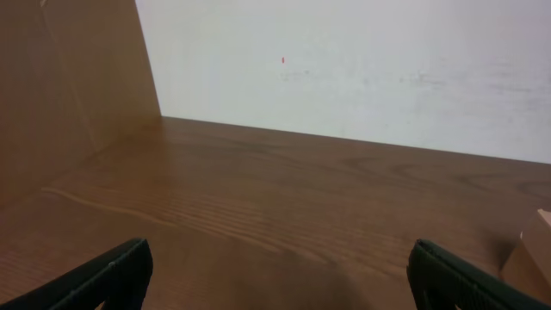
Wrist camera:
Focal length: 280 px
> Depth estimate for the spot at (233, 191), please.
It's about 19.1 in away.
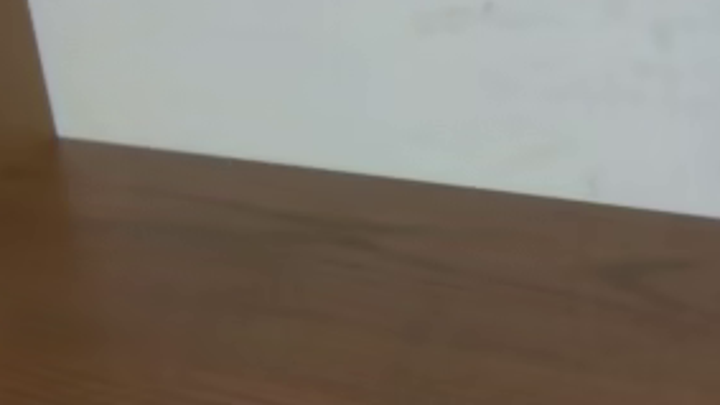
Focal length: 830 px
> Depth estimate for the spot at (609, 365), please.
It's about 18.2 in away.
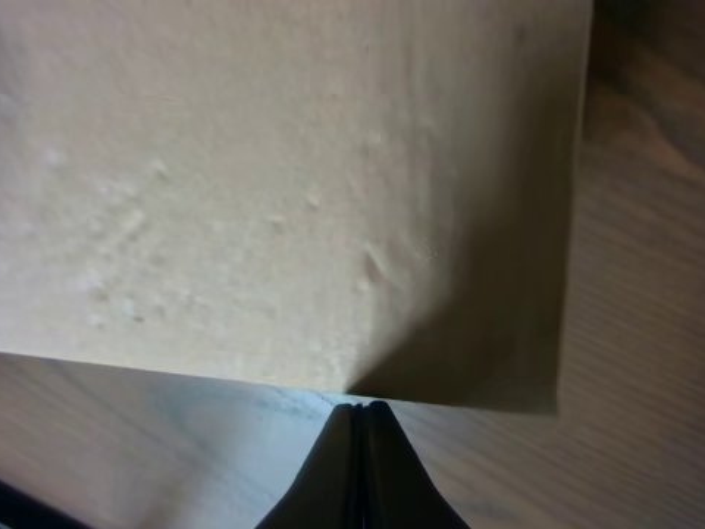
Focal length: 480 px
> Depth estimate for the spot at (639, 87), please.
It's about 6.1 in away.
